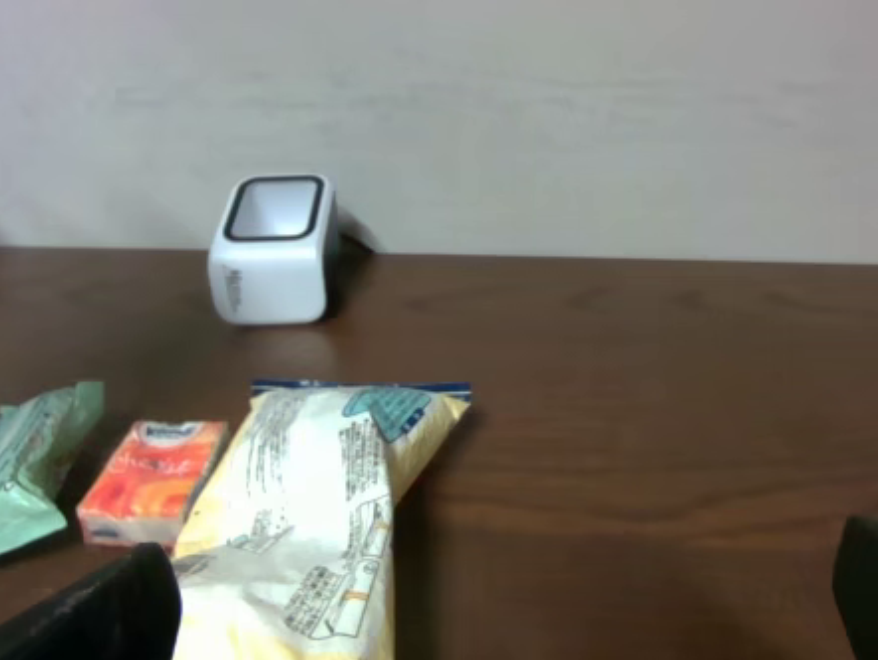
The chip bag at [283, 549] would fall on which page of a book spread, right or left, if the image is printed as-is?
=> left
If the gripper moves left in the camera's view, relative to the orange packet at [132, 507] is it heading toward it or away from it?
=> toward it
